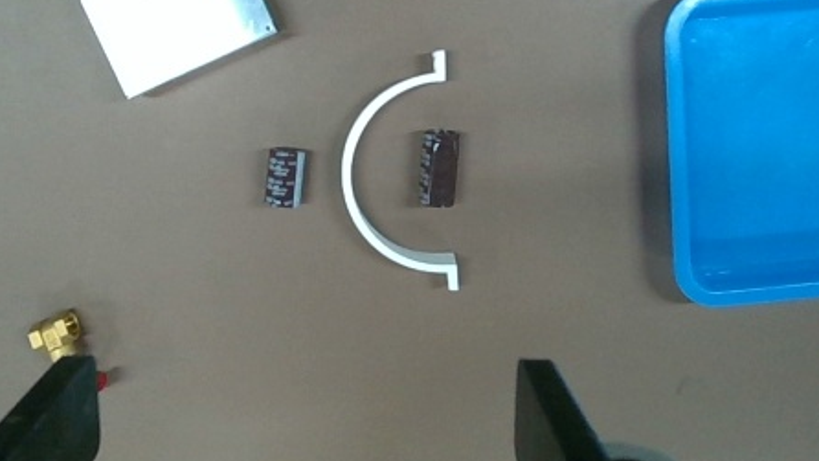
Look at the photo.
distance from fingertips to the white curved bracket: 17.4 inches
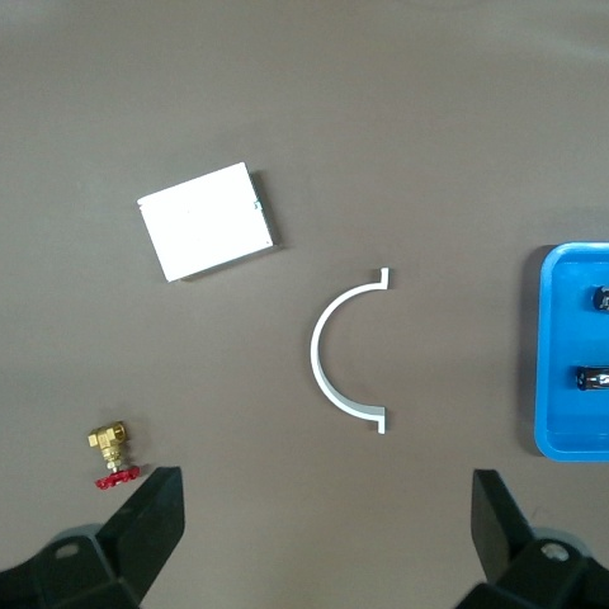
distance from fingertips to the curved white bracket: 17.2 inches
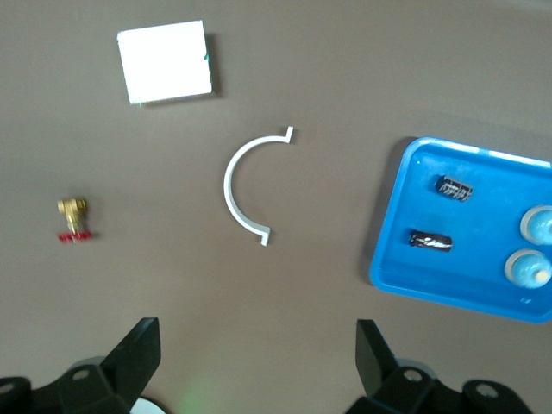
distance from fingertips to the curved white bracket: 15.9 inches
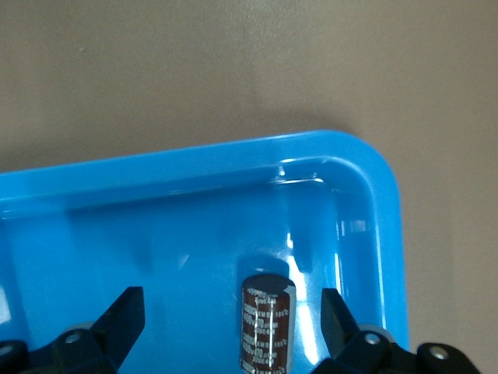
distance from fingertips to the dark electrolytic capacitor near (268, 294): 1.0 inches
